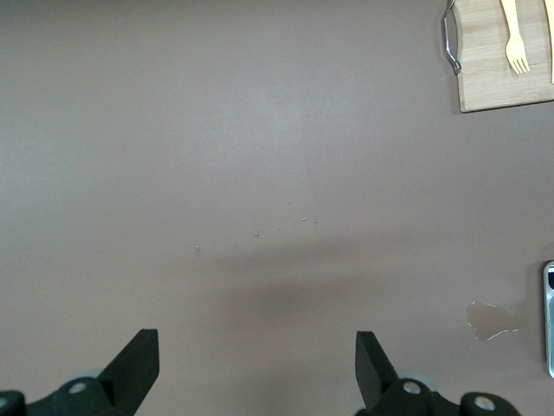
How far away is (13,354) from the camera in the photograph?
0.605m

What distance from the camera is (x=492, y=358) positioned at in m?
0.572

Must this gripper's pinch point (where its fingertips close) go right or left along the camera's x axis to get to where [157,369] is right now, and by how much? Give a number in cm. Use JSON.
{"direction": "left", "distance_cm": 4.7}

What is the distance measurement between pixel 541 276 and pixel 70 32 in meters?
0.862

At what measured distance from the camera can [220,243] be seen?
56.5cm

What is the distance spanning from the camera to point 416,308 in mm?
567

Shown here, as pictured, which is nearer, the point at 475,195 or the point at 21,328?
the point at 475,195

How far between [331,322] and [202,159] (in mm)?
351

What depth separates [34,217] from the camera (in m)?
0.572

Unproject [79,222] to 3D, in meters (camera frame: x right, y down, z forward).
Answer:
(-0.343, 0.018, 0.570)

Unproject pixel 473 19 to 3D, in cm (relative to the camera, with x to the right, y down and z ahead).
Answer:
(29.3, -29.1, 50.4)

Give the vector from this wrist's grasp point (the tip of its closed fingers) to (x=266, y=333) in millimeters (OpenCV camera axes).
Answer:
(-13, 149, 417)

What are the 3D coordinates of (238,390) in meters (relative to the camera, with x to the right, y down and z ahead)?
(-0.074, 0.320, 0.597)

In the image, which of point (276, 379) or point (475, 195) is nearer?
point (475, 195)

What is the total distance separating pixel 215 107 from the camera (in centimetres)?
53.7

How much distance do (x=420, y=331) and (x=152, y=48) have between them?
0.643 meters

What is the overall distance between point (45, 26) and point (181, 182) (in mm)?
325

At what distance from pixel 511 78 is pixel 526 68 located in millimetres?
25

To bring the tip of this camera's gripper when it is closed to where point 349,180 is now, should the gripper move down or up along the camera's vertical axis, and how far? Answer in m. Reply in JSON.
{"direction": "up", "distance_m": 0.112}

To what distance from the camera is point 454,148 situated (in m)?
0.531

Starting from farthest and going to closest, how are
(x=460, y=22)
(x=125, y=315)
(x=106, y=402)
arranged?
1. (x=125, y=315)
2. (x=460, y=22)
3. (x=106, y=402)

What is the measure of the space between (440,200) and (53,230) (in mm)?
654

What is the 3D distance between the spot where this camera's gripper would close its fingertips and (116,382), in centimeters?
6.8

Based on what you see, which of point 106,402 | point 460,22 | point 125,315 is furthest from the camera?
point 125,315

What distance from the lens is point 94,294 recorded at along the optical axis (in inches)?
23.03

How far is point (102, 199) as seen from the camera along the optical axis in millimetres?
563

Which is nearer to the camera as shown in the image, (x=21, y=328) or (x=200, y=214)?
(x=200, y=214)
